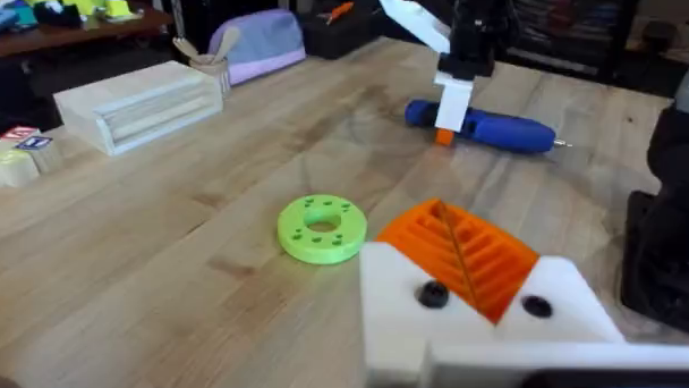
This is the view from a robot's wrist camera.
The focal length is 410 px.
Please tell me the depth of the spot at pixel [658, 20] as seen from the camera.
Roughly 158.7cm.

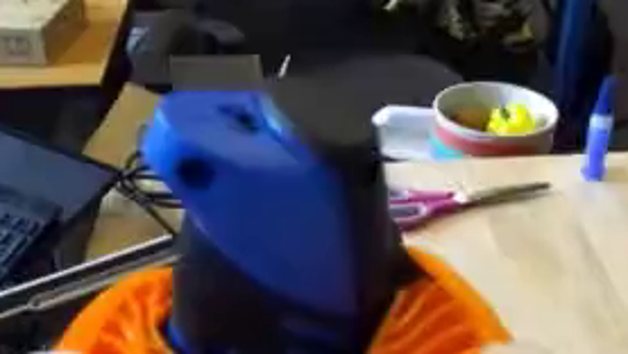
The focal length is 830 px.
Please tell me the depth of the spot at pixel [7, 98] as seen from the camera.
Roughly 121.4cm.

